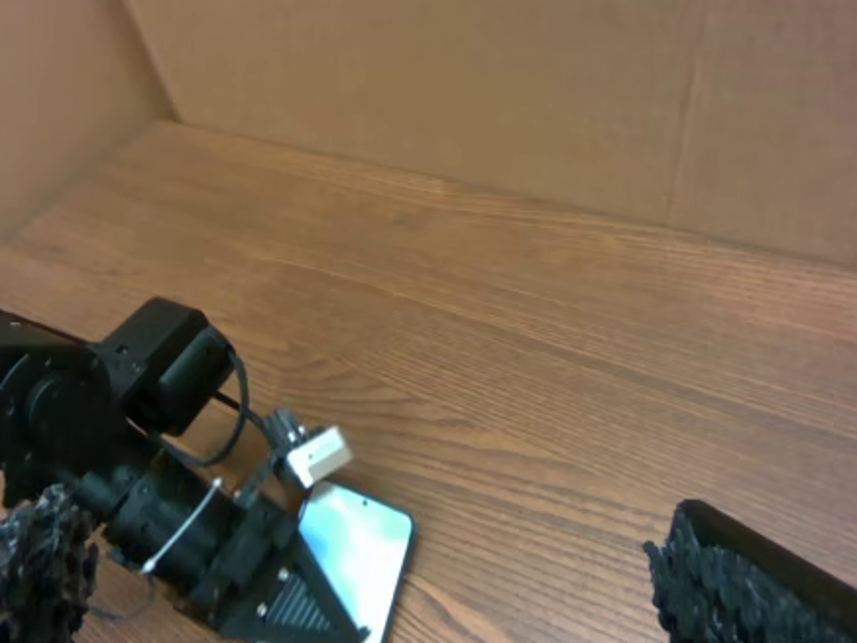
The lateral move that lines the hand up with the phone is 21 millimetres left.
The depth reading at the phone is 402 millimetres.
